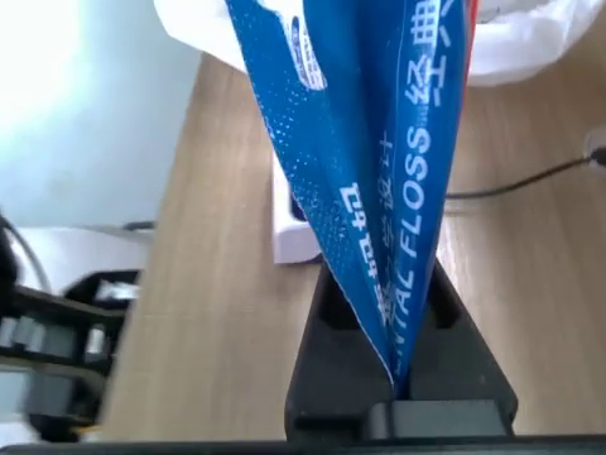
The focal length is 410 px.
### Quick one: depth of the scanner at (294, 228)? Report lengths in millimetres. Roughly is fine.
252 millimetres

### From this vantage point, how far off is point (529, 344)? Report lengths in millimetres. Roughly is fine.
240 millimetres

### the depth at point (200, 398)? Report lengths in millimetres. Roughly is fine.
226 millimetres

